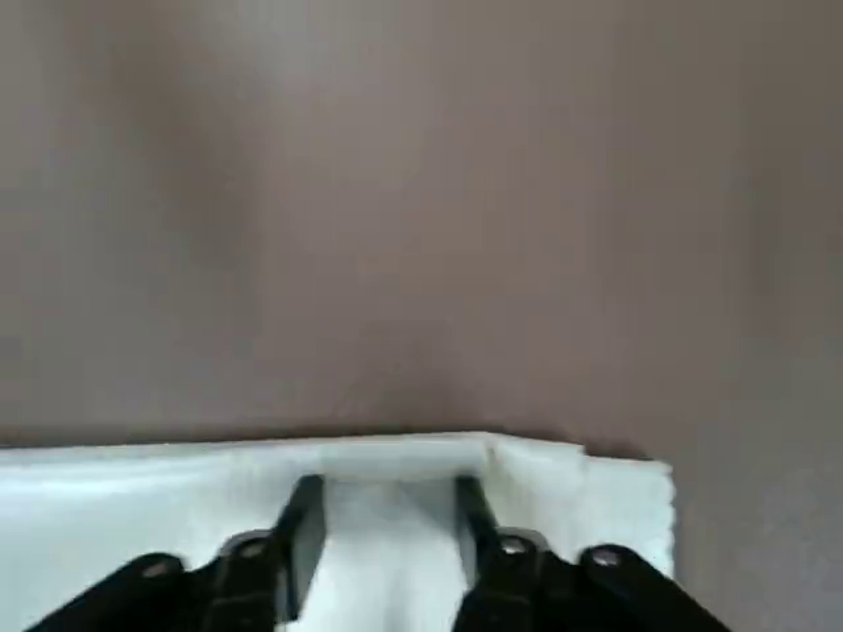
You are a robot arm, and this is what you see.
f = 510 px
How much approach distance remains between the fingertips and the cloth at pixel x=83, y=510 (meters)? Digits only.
0.007
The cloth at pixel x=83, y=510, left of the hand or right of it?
left
